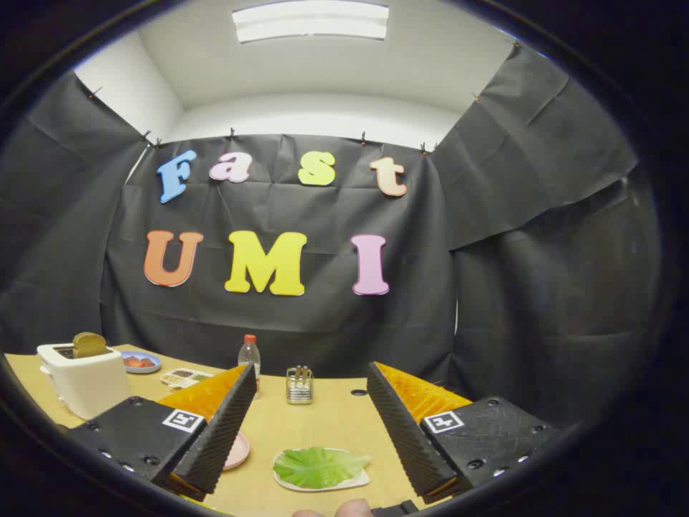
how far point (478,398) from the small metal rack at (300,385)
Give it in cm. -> 70.6 centimetres
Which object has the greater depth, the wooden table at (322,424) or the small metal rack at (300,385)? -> the small metal rack
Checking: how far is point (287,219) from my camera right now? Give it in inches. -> 40.7 inches
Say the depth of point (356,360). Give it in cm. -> 92.8 centimetres
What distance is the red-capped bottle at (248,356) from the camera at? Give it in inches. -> 20.6 inches
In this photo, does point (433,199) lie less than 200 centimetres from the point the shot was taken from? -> yep
